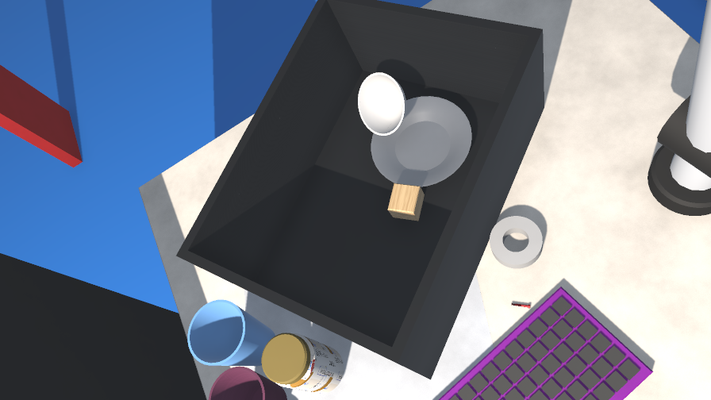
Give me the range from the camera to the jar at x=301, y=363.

24.2 in

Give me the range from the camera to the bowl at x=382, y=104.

32.3 in

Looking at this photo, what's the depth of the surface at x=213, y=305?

27.6 in

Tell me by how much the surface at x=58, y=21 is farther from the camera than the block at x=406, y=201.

65.3 in

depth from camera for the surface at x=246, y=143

27.6 in

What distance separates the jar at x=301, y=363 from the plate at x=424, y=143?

14.3 in

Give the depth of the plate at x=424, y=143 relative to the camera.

31.8 in

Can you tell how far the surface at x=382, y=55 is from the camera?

32.4 in

